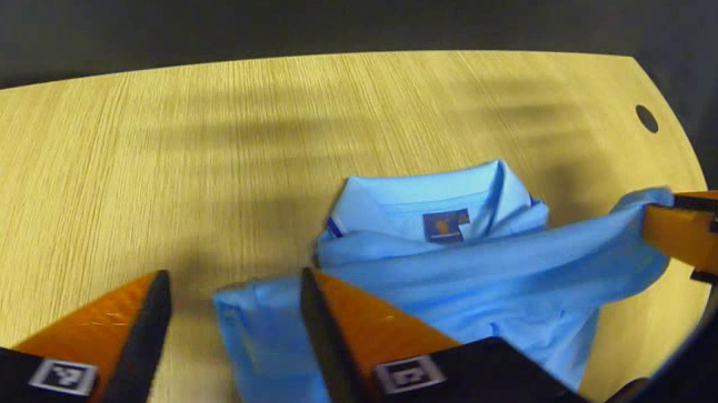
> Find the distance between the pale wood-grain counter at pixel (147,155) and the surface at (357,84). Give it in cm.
About 24.0cm
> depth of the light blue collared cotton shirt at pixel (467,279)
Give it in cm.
About 26.6cm
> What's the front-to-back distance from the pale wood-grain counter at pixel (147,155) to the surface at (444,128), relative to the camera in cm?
About 6.9cm
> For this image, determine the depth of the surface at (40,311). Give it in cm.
About 19.8cm
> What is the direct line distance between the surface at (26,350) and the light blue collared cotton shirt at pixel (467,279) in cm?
About 26.8cm
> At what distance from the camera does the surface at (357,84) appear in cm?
About 37.4cm
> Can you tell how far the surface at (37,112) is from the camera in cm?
About 27.9cm
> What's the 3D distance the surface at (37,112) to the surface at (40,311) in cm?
About 27.8cm
